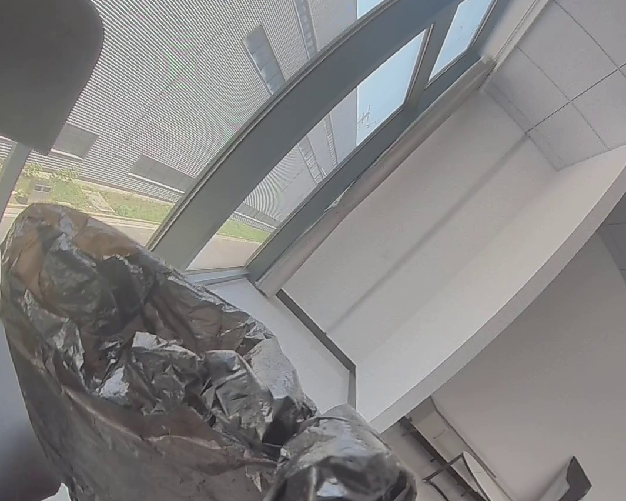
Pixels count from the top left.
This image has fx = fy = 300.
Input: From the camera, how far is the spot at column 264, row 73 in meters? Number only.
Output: 0.99
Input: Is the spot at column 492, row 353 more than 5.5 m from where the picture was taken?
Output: no
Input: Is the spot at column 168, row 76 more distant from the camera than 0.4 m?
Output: yes
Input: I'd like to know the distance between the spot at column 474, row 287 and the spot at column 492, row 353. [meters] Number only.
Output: 0.83
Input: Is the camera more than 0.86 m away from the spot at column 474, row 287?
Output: yes
